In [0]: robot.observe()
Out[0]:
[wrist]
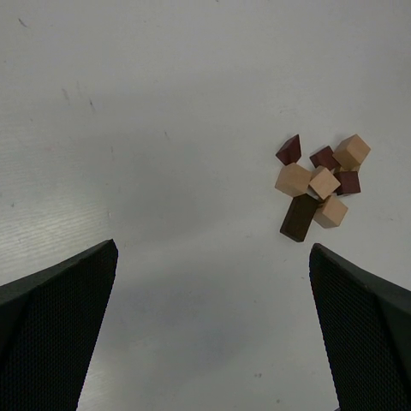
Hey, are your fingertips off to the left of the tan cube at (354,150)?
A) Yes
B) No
A)
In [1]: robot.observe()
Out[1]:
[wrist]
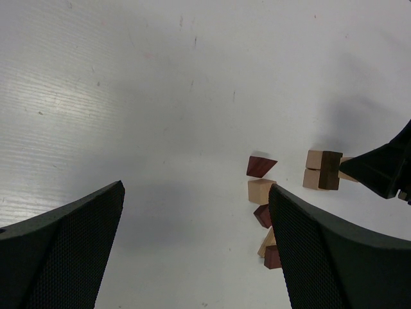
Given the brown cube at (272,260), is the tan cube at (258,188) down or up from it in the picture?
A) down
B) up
B)
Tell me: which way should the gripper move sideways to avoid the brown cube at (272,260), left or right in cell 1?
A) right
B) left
B)
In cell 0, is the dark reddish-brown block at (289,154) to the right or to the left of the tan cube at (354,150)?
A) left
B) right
A)
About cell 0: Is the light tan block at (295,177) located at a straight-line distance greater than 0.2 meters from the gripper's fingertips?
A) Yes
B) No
A)
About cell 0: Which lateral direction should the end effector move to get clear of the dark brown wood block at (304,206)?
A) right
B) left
B)
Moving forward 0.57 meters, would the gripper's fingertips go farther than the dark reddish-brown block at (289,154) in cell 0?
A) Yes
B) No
A)
